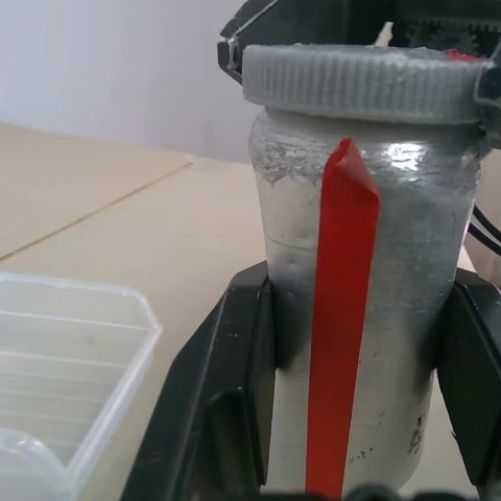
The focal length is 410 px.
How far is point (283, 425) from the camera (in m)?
0.09
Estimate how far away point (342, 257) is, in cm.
6.5
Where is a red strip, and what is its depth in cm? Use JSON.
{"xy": [349, 195], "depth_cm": 6.1}
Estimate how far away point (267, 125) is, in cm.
7.1
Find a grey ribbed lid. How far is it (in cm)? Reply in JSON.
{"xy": [379, 84], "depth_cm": 5.7}
